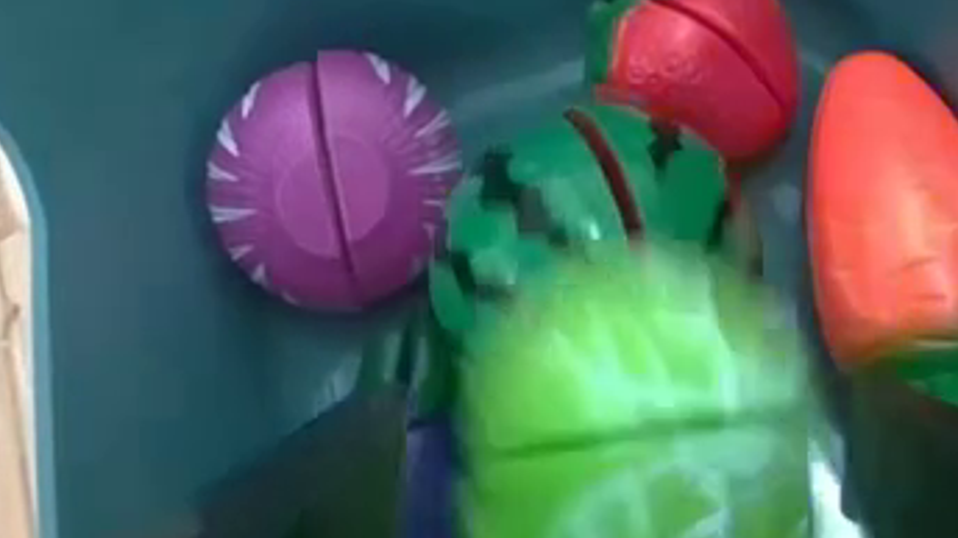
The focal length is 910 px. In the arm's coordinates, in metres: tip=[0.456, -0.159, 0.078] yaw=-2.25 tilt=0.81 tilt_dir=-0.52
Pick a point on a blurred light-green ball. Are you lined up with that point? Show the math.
Blurred light-green ball: pixel (641, 458)
Where the gripper would land if lowered straight down: (632, 412)
Gap right in the image ≈ 0.001 m
Gap up in the image ≈ -0.006 m
Image right, in the arm's axes = (cos(yaw), sin(yaw)) = (cos(-2.25), sin(-2.25)) = (-0.628, -0.778)
Image up, in the arm's axes = (-sin(yaw), cos(yaw)) = (0.778, -0.628)
Move = gap right · image right + gap up · image up = 0.001 · (-0.628, -0.778) + (-0.006) · (0.778, -0.628) = (-0.005, 0.003) m
Goal = tip + move = (0.456, -0.159) + (-0.005, 0.003) = (0.451, -0.156) m
Distance to move = √((-0.005)² + 0.003²) = 0.006 m
Lined up (within 0.02 m)? 0.006 < 0.02, so yes
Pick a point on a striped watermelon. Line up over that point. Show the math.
Striped watermelon: pixel (583, 193)
Where the gripper would land if lowered straight down: (632, 412)
Gap right in the image ≈ -0.008 m
Gap up in the image ≈ 0.044 m
Image right, in the arm's axes = (cos(yaw), sin(yaw)) = (cos(-2.25), sin(-2.25)) = (-0.628, -0.778)
Image up, in the arm's axes = (-sin(yaw), cos(yaw)) = (0.778, -0.628)
Move = gap right · image right + gap up · image up = -0.008 · (-0.628, -0.778) + 0.044 · (0.778, -0.628) = (0.039, -0.021) m
Goal = tip + move = (0.456, -0.159) + (0.039, -0.021) = (0.495, -0.180) m
Distance to move = √(0.039² + (-0.021)²) = 0.044 m
Lined up already (within 0.02 m)? 0.044 ≥ 0.02, so no
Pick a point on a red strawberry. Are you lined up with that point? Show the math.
Red strawberry: pixel (703, 43)
Where the gripper would land if lowered straight down: (632, 412)
Gap right in the image ≈ 0.014 m
Gap up in the image ≈ 0.086 m
Image right, in the arm's axes = (cos(yaw), sin(yaw)) = (cos(-2.25), sin(-2.25)) = (-0.628, -0.778)
Image up, in the arm's axes = (-sin(yaw), cos(yaw)) = (0.778, -0.628)
Move = gap right · image right + gap up · image up = 0.014 · (-0.628, -0.778) + 0.086 · (0.778, -0.628) = (0.058, -0.065) m
Goal = tip + move = (0.456, -0.159) + (0.058, -0.065) = (0.514, -0.224) m
Distance to move = √(0.058² + (-0.065)²) = 0.087 m
Lined up (within 0.02 m)? 0.087 ≥ 0.02, so no
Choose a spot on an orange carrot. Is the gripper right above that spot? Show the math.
Orange carrot: pixel (917, 227)
Where the gripper would land if lowered straight down: (632, 412)
Gap right in the image ≈ 0.049 m
Gap up in the image ≈ 0.045 m
Image right, in the arm's axes = (cos(yaw), sin(yaw)) = (cos(-2.25), sin(-2.25)) = (-0.628, -0.778)
Image up, in the arm's axes = (-sin(yaw), cos(yaw)) = (0.778, -0.628)
Move = gap right · image right + gap up · image up = 0.049 · (-0.628, -0.778) + 0.045 · (0.778, -0.628) = (0.004, -0.066) m
Goal = tip + move = (0.456, -0.159) + (0.004, -0.066) = (0.460, -0.225) m
Distance to move = √(0.004² + (-0.066)²) = 0.066 m
Lined up (within 0.02 m)? 0.066 ≥ 0.02, so no
